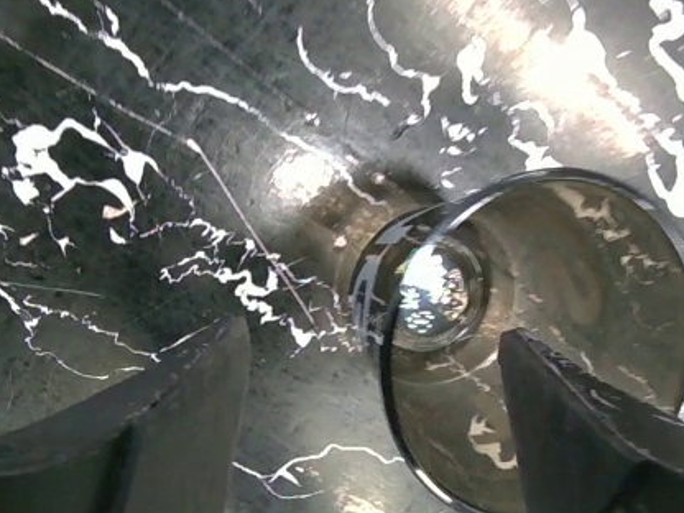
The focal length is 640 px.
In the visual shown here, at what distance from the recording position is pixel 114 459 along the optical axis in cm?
7.7

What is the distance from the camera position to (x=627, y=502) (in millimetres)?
76

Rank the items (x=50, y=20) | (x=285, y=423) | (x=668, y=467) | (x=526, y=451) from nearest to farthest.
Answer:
(x=668, y=467), (x=526, y=451), (x=50, y=20), (x=285, y=423)

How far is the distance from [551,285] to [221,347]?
169 millimetres

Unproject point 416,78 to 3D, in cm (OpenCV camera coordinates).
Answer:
(2.8, -6.5, 23.3)

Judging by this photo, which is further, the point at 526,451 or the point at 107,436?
the point at 526,451

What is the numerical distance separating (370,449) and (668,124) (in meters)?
0.180

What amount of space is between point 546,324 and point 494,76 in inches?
3.96

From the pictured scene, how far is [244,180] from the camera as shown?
224 mm

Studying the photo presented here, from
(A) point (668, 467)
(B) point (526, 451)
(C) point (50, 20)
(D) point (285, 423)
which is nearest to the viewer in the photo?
(A) point (668, 467)

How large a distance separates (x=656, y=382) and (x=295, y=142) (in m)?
0.139

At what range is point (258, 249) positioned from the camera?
228 mm

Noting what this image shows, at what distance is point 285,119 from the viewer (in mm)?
225

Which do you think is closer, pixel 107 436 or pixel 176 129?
pixel 107 436

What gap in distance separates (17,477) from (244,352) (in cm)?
9.1

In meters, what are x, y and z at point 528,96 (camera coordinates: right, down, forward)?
(0.072, -0.062, 0.243)

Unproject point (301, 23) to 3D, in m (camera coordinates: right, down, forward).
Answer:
(-0.014, -0.080, 0.223)

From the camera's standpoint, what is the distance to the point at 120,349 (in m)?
0.222

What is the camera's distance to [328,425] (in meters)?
0.240

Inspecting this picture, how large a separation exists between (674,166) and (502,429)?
13.2cm

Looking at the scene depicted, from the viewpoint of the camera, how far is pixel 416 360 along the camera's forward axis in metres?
0.245

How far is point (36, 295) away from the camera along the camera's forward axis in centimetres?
21.4

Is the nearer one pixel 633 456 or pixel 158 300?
pixel 633 456
